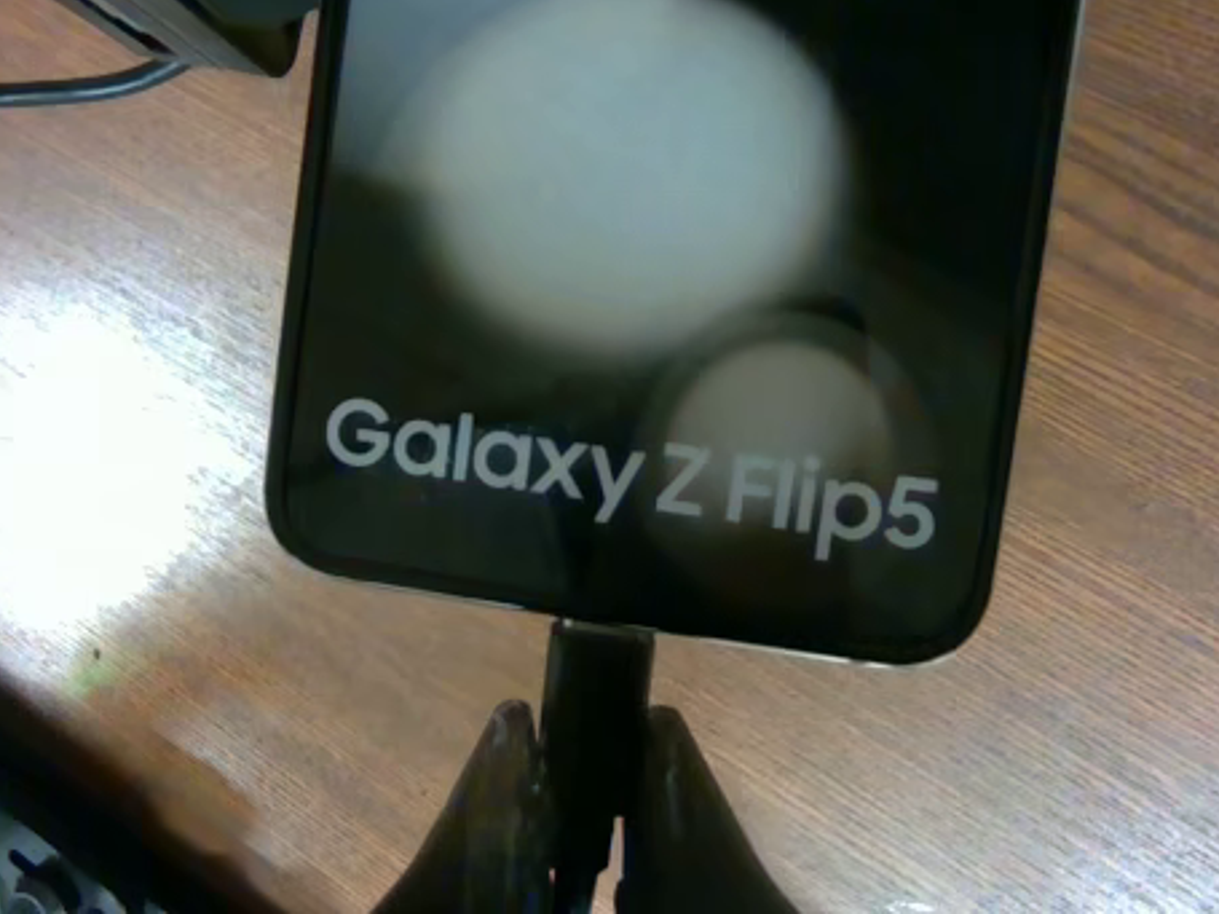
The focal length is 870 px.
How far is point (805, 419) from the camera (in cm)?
7.9
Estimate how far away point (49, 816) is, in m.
0.326
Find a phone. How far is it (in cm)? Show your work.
Pixel: (681, 159)
Endpoints: (297, 209), (1032, 313)
Apparent size = sqrt((1032 - 297)^2 + (313 - 209)^2) = 742 px
Real size ≈ 6.9 cm
Depth = focal length * real size / apparent size = 870 * 6.9 / 742 = 8.1 cm
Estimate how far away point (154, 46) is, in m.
0.129
